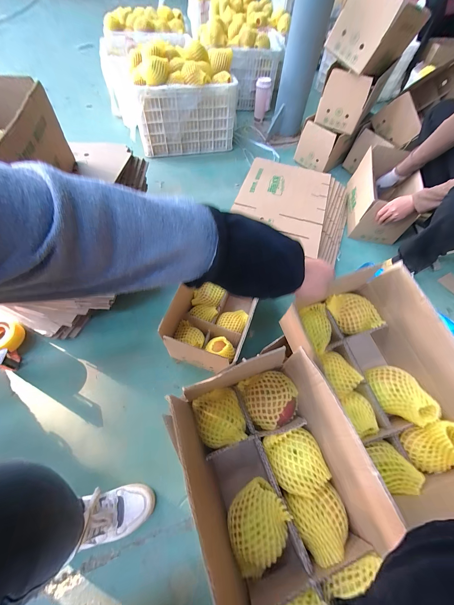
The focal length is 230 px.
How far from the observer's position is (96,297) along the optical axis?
656mm

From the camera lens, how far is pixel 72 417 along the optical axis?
2.046ft

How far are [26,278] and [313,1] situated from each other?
163.9 centimetres

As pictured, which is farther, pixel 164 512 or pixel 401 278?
pixel 164 512

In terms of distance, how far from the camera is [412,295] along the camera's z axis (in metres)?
0.39

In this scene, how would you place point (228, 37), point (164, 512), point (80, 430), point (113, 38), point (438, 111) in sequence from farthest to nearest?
point (228, 37) > point (113, 38) > point (438, 111) > point (80, 430) > point (164, 512)

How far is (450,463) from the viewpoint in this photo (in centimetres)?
39.4

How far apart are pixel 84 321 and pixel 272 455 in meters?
0.65

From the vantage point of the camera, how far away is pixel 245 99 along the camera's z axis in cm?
161.8

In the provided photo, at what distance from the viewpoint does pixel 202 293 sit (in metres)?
0.73

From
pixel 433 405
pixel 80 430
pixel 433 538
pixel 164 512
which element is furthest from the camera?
pixel 80 430

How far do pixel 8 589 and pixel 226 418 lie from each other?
27.0cm

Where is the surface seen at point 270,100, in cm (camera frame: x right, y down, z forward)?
(27.5, -128.2, 147.7)

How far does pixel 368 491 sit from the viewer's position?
291mm

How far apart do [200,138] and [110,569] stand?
5.319 ft

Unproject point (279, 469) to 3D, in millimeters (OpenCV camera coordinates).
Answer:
(83, 266, 371)

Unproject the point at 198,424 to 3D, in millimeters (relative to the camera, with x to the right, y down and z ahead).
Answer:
(-50, 211, 403)

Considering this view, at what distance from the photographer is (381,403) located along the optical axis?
44.5cm

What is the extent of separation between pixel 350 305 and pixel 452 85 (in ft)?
4.70

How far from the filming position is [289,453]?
1.219 ft

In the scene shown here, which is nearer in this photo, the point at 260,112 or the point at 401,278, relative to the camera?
the point at 401,278

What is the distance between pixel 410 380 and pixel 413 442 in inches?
4.20

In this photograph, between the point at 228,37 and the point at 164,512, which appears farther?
the point at 228,37
